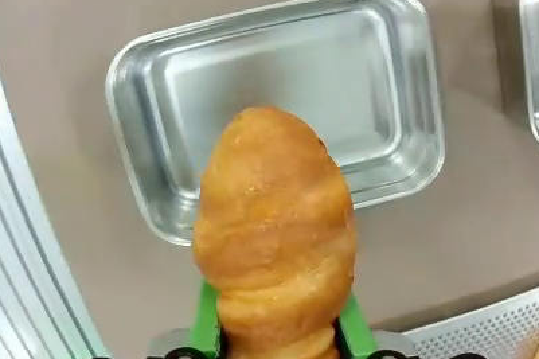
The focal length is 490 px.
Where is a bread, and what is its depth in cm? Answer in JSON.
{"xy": [273, 235], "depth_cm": 11.0}
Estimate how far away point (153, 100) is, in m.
0.30
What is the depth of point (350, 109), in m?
0.32
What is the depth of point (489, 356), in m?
0.42
